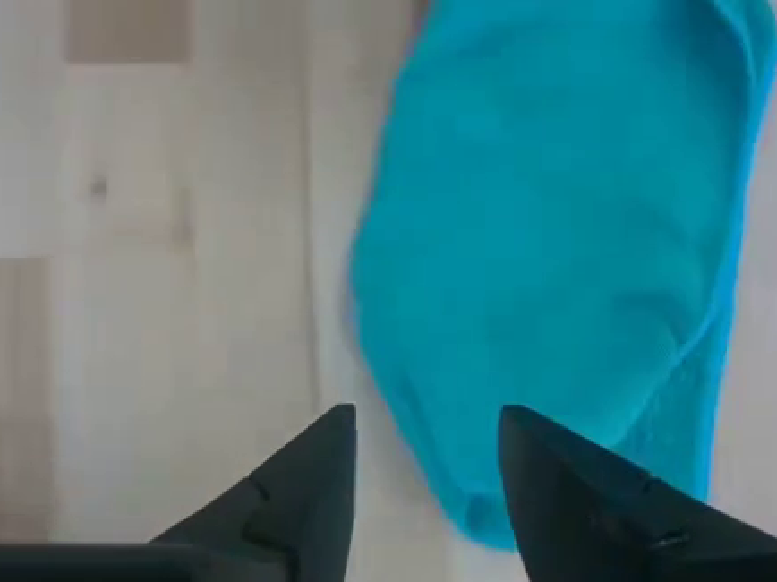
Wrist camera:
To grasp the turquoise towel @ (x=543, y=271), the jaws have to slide right.
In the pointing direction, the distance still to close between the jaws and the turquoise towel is 12.1 centimeters.
